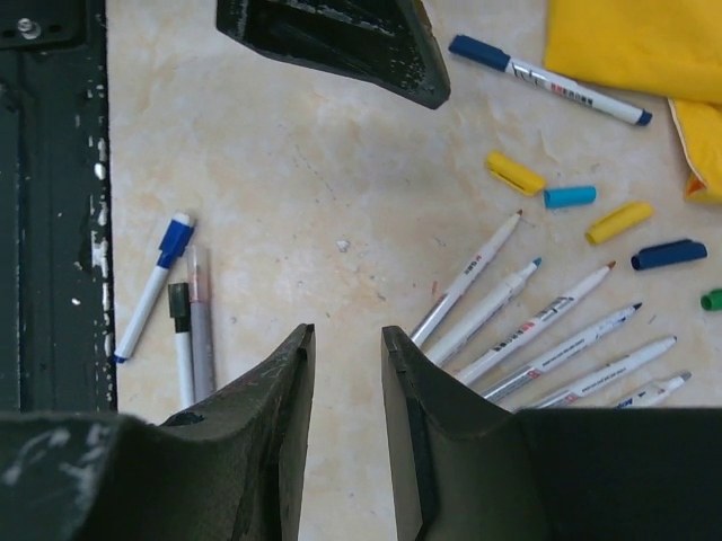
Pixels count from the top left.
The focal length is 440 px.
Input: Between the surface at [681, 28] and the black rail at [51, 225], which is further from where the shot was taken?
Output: the black rail at [51, 225]
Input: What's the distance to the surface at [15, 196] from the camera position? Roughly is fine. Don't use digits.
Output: thirty-two centimetres
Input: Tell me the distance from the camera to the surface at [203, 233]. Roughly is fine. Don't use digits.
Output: thirty-one centimetres
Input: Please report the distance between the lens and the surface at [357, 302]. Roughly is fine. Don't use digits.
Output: thirty centimetres
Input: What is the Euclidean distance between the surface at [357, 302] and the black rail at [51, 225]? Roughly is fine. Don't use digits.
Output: twenty-three centimetres
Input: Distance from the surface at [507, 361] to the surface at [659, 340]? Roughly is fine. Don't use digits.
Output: ten centimetres
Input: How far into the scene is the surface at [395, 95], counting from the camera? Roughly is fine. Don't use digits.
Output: thirty-one centimetres
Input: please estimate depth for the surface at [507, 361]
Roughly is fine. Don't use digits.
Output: twenty-nine centimetres
